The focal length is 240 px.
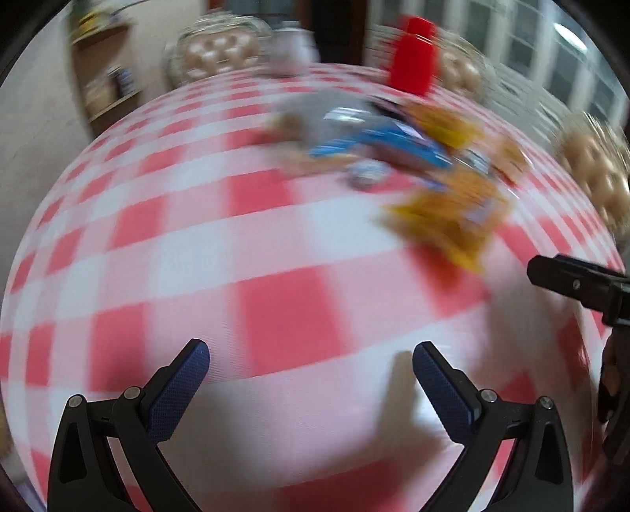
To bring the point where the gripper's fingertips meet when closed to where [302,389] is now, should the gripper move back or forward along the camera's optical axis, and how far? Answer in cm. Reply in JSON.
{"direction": "back", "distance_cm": 3.1}

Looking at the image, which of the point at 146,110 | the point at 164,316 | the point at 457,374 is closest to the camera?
the point at 457,374

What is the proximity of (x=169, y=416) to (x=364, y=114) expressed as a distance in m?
0.237

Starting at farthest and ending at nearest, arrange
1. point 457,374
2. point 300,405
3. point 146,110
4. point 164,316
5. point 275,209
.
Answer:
point 146,110, point 275,209, point 164,316, point 300,405, point 457,374

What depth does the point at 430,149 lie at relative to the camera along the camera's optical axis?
180mm

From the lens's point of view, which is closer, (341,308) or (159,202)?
(341,308)

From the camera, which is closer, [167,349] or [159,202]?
[167,349]

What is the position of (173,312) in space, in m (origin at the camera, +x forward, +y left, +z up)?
(0.117, 0.076, -0.022)

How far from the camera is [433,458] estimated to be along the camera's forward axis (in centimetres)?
7.8

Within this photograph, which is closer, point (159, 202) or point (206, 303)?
point (206, 303)

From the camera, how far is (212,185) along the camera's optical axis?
18.0 centimetres

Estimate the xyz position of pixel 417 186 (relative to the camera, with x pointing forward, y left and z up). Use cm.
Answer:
(18.7, -9.2, 7.4)

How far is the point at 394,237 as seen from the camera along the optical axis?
0.152 metres

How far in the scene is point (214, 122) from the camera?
0.878 ft

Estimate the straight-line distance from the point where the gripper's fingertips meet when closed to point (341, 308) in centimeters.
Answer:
2.4

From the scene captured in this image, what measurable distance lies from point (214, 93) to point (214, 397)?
537 millimetres

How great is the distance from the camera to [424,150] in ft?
0.591

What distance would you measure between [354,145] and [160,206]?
0.554ft

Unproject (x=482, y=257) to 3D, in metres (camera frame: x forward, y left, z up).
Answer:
(0.146, -0.125, 0.010)

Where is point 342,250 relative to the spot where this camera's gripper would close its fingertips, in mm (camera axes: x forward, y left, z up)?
(13, -19, 47)

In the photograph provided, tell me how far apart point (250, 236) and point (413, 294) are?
104 millimetres

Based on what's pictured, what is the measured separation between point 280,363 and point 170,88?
4.166ft

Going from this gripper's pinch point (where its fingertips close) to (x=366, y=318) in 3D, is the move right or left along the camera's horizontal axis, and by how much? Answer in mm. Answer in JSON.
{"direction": "right", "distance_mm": 28}

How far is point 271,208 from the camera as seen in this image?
0.164m

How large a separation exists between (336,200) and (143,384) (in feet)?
0.560

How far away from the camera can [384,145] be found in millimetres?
188

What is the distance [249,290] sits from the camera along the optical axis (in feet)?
0.417
